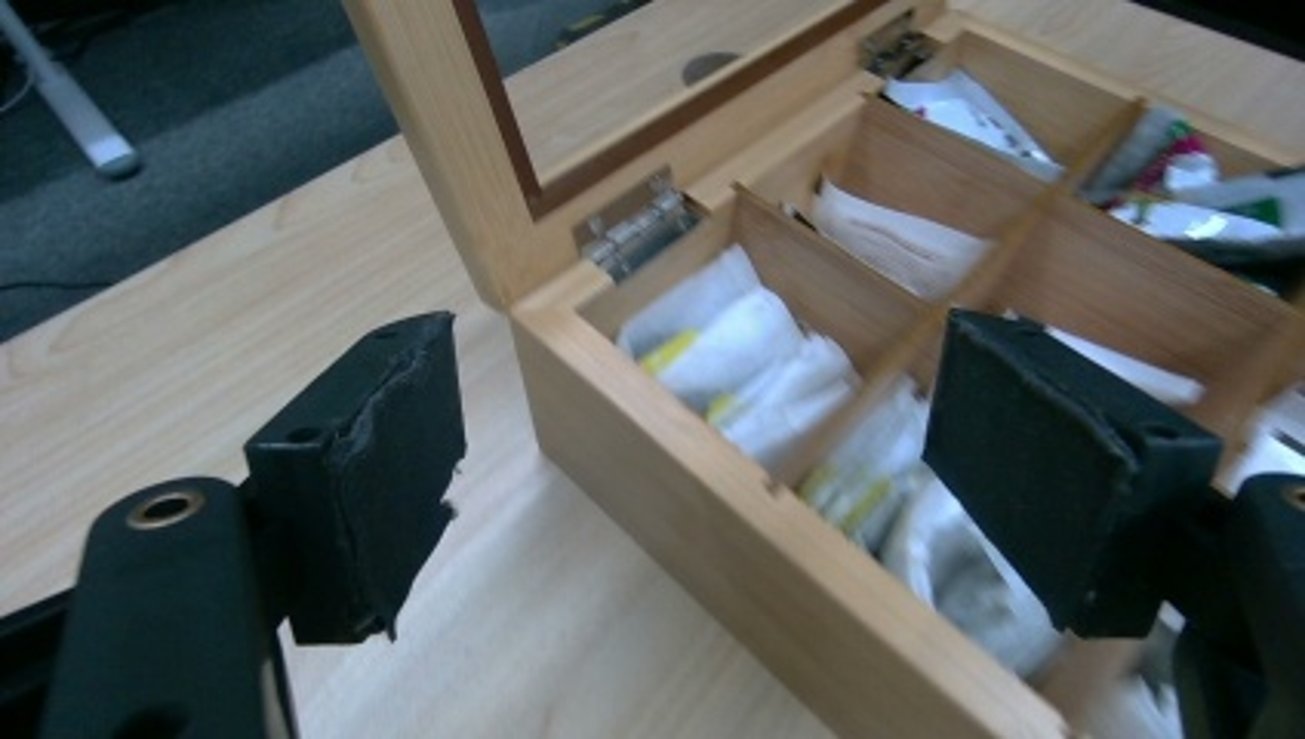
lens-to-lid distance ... 368 millimetres.
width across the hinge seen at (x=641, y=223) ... 18 millimetres.
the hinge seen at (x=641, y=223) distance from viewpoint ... 193 millimetres.
